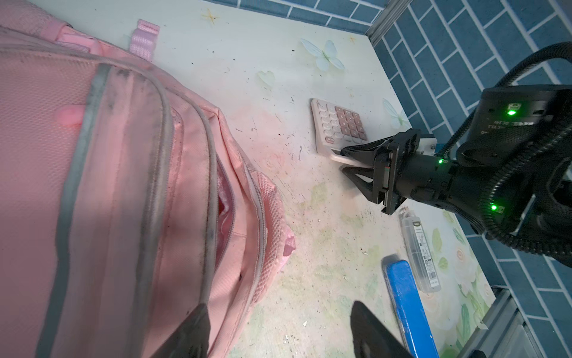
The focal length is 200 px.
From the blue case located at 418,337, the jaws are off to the left as seen in the photo.
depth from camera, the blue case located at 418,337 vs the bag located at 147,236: farther
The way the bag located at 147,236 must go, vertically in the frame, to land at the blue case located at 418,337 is down.
